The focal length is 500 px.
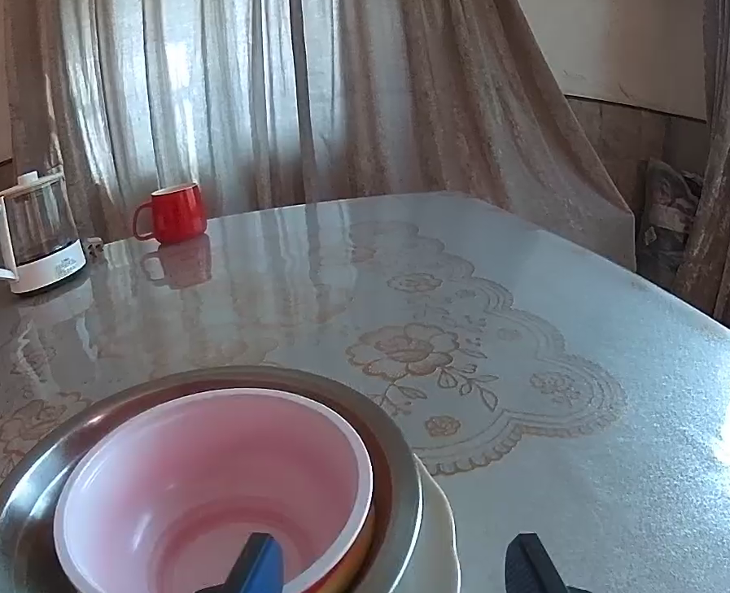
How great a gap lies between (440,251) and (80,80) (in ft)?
5.646

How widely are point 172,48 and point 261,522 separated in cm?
191.0

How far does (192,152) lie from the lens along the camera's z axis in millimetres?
1802

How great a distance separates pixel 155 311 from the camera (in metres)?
0.515

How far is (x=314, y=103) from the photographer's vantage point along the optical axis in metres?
1.852

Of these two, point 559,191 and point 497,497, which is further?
point 559,191

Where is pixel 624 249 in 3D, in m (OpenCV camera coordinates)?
(1.146, -0.261, 2.036)

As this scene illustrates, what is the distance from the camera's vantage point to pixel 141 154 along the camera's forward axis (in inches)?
68.75

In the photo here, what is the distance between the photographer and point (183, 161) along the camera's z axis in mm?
1802

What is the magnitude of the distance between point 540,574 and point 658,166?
2816 millimetres

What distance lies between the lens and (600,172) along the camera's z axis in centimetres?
195.1

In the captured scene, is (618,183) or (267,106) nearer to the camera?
(267,106)

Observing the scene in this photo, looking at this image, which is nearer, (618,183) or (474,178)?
(474,178)

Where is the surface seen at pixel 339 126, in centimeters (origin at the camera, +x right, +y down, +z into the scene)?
(-10.4, -68.3, 191.6)

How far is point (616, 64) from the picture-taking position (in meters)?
2.229

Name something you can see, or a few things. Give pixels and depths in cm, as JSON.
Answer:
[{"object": "red plastic bowl", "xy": [213, 493], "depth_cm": 19.7}, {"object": "wider steel bowl", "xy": [22, 574], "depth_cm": 13.7}]

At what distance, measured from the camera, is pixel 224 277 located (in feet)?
1.956

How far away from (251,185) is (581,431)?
5.936 feet
